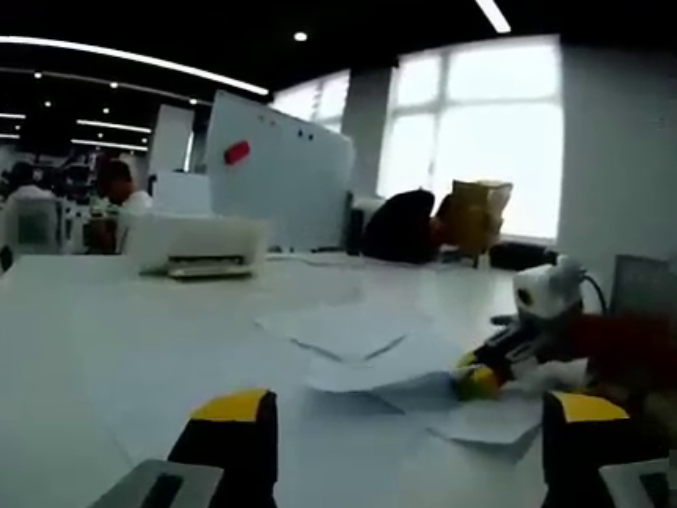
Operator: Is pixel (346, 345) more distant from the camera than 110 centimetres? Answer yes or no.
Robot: no
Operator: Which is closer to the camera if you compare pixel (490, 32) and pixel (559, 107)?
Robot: It looks like pixel (559, 107) is nearer.
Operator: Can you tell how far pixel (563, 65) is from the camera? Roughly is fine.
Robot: Maybe 185 centimetres.
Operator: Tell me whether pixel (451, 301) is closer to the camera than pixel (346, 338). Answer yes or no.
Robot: no
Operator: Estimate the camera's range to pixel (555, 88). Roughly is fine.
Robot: About 199 centimetres from the camera.
